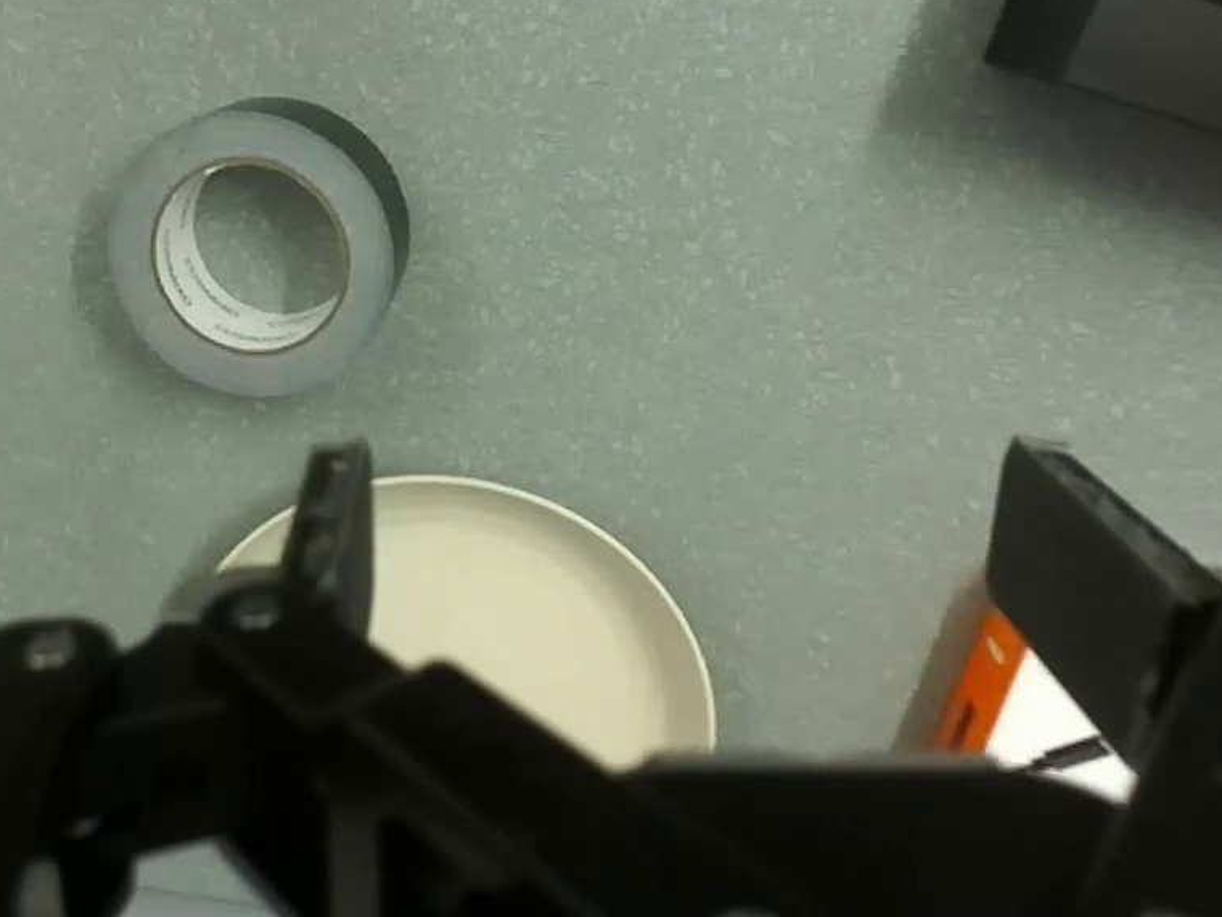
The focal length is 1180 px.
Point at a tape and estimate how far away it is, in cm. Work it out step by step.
Position in the image: (256, 351)
Opposite edges: (153, 349), (366, 136)
Size in pixels = sqrt((366 - 153)^2 + (349 - 136)^2) = 301 px
Actual size: about 12.6 cm
Depth = focal length * actual size / size in pixels = 1180 * 12.6 / 301 = 49.4 cm
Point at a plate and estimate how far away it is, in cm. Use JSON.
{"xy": [520, 597], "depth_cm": 55.7}
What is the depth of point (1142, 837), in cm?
7.8
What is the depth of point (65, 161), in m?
0.521
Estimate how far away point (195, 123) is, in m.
0.460
